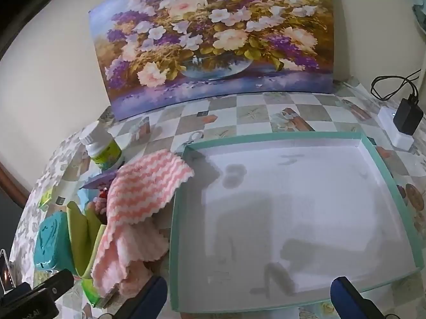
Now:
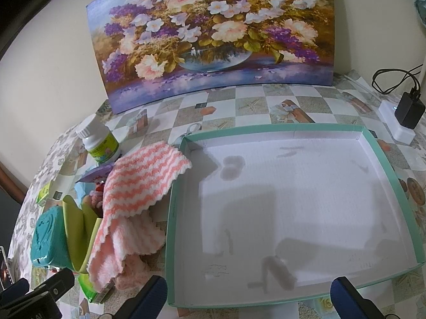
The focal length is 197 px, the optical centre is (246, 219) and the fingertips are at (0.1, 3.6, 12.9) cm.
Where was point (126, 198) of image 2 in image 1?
[130, 205]
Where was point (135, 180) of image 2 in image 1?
[138, 187]
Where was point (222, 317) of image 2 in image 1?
out of view
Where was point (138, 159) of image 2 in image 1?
[141, 167]
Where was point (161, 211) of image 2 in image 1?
[165, 218]
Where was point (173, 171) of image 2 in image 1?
[176, 179]
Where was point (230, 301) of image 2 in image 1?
[232, 307]
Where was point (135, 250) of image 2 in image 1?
[139, 256]
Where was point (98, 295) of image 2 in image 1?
[102, 300]
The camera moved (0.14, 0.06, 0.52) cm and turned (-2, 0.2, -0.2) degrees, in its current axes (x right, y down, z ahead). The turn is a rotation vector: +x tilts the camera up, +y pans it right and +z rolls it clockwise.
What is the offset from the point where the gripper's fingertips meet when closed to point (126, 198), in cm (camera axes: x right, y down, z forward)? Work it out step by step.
In image 1: (130, 205)
Lens distortion: too large to triangulate
Estimated depth ≈ 20.0 cm
Right of the camera ≈ -14.2 cm
Down from the camera ≈ -2.5 cm
From the fingertips = (right, down, depth) − fingertips = (-14.2, -2.5, 20.0) − (0.1, 3.6, 12.9) = (-14.3, -6.1, 7.1) cm
Is that point where the fingertips would close? no
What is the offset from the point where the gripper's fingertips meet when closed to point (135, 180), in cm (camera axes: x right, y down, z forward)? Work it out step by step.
In image 1: (138, 187)
Lens distortion: too large to triangulate
Estimated depth ≈ 22.5 cm
Right of the camera ≈ -14.6 cm
Down from the camera ≈ -5.2 cm
From the fingertips = (right, down, depth) − fingertips = (-14.6, -5.2, 22.5) − (0.1, 3.6, 12.9) = (-14.7, -8.8, 9.6) cm
Is that point where the fingertips would close? no
